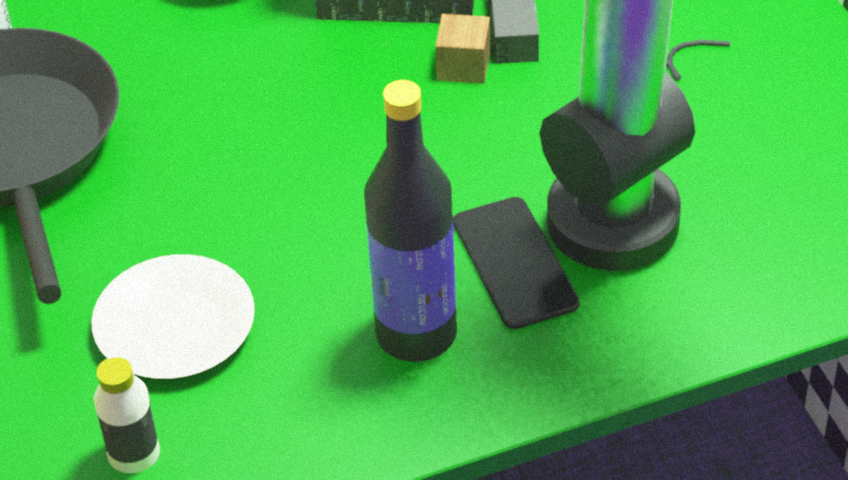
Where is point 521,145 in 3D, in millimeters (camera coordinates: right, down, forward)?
(98, -95, 2037)

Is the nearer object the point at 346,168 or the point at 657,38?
the point at 657,38

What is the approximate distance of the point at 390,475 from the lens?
176.6 cm

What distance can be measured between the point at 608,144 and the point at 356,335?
29.4 centimetres

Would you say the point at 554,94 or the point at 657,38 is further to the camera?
the point at 554,94

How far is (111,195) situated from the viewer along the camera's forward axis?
6.595 ft

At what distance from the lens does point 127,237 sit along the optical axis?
1971mm

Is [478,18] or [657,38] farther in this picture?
[478,18]

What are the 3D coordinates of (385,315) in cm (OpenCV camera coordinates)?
(-3.5, 6.8, 181.9)

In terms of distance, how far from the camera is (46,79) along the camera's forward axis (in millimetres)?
2123

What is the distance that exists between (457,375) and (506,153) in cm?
28.9

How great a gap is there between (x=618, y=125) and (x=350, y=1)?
454 mm

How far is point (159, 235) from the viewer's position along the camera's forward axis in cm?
197.1

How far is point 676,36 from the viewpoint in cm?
214.0

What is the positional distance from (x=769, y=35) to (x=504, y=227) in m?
0.40

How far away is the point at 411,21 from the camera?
2.17 m

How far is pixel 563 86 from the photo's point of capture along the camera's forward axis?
2.09 meters
